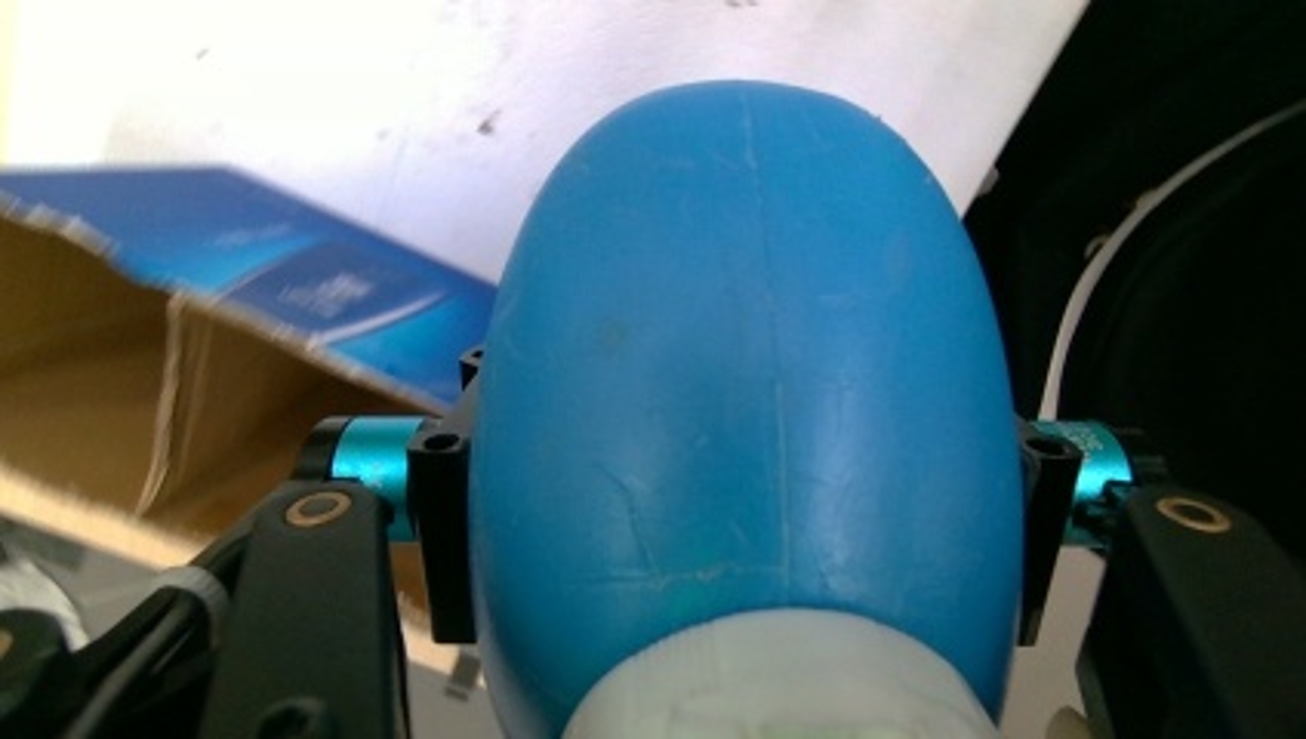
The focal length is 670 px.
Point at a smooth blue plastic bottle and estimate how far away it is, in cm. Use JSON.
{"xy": [740, 383], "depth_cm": 6.7}
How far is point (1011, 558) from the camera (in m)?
0.070
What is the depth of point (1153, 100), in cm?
42.4
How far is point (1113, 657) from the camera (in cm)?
7.1
